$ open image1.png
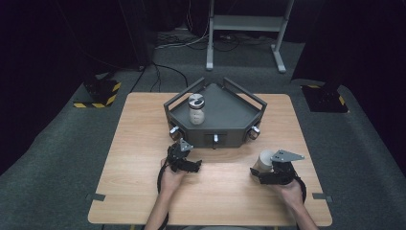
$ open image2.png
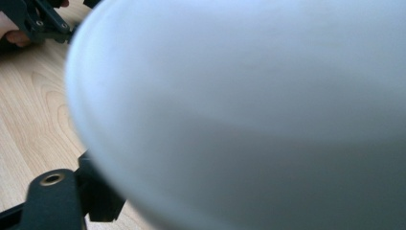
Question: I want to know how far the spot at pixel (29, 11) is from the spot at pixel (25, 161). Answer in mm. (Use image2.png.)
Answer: approx. 122 mm

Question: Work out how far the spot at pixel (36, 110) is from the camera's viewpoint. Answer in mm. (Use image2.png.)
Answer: approx. 192 mm

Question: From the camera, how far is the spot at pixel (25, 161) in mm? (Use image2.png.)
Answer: approx. 162 mm

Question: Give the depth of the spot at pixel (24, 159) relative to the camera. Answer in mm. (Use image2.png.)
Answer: approx. 163 mm

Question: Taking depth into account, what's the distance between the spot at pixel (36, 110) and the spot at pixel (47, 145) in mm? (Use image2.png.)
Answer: approx. 46 mm

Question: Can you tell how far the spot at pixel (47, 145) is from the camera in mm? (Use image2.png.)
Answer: approx. 169 mm

